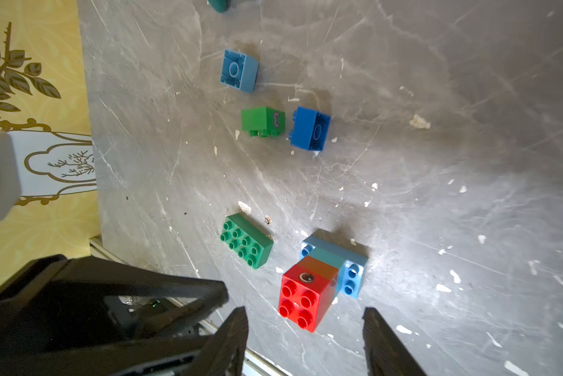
[request] So if I just push forward from here, do I pass within 46 mm of the green square @ (243,237)?
[reply] No.
[request] In the approach direction, what's the distance between the fingertips and the blue square @ (238,71) in millimeters? A rough figure will do.
[reply] 190 mm.
[request] what correction lines the end effector up with the blue square @ (238,71)? horizontal and vertical
(Unit: millimeters) A rough figure will do.
[reply] Left 66 mm, up 93 mm.
[request] How much reach is still needed along the approach axis to get level with the green square @ (243,237) in millimeters? A rough figure will do.
[reply] 148 mm.
